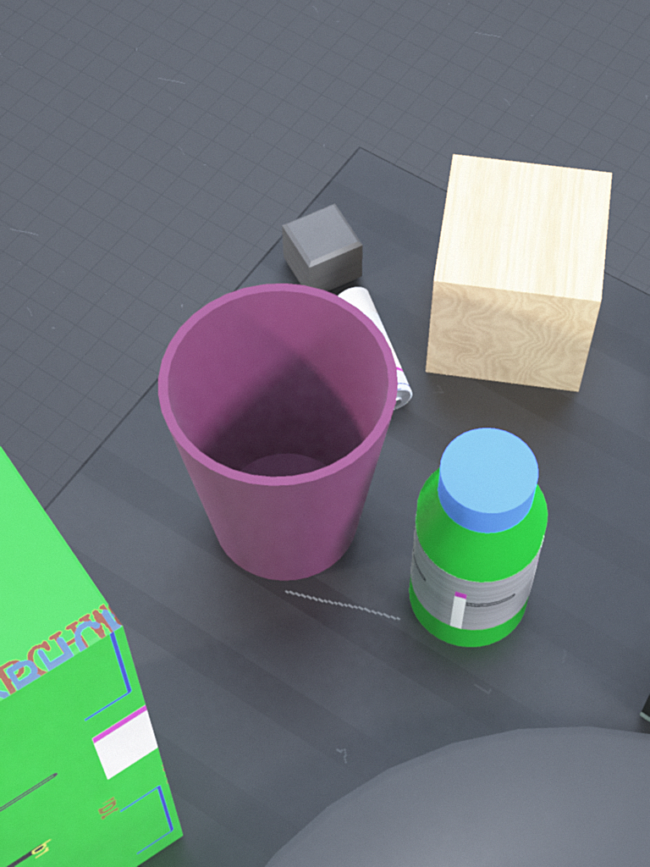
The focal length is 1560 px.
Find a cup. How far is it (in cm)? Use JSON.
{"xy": [280, 418], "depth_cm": 56.4}
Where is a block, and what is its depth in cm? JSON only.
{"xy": [519, 272], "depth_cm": 55.5}
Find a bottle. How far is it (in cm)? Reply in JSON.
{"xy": [477, 539], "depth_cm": 48.6}
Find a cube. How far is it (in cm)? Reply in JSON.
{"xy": [322, 249], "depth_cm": 60.5}
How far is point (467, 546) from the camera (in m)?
0.488
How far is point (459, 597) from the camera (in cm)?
51.2
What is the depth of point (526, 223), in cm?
56.6
